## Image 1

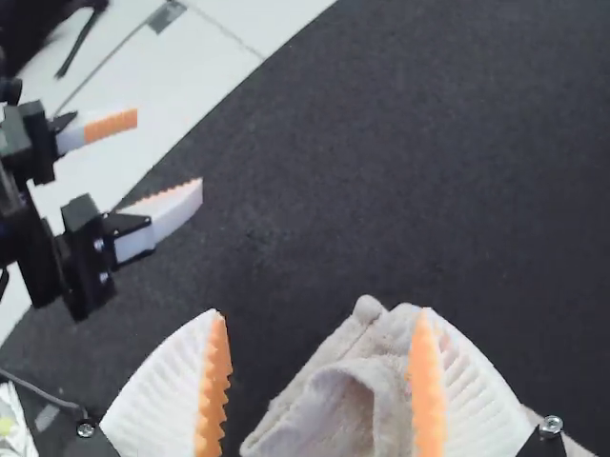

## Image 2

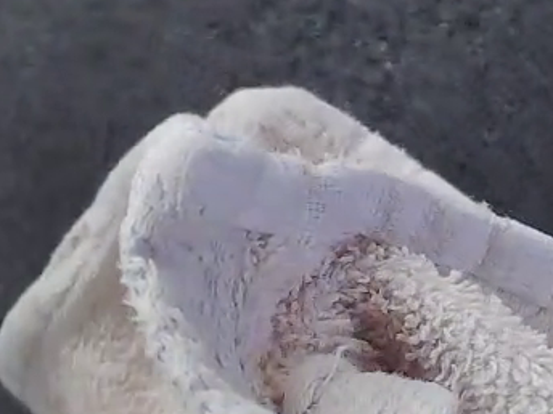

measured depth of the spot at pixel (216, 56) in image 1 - 42.7 centimeters
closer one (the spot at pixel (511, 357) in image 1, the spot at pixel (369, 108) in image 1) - the spot at pixel (511, 357) in image 1
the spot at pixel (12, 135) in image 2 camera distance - 28.6 centimeters
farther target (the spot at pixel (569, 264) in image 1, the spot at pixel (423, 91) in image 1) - the spot at pixel (423, 91) in image 1
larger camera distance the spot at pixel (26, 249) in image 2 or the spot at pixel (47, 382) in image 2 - the spot at pixel (26, 249) in image 2
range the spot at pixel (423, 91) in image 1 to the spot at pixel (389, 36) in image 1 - 6.6 centimeters
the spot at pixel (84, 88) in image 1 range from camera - 49.0 centimeters
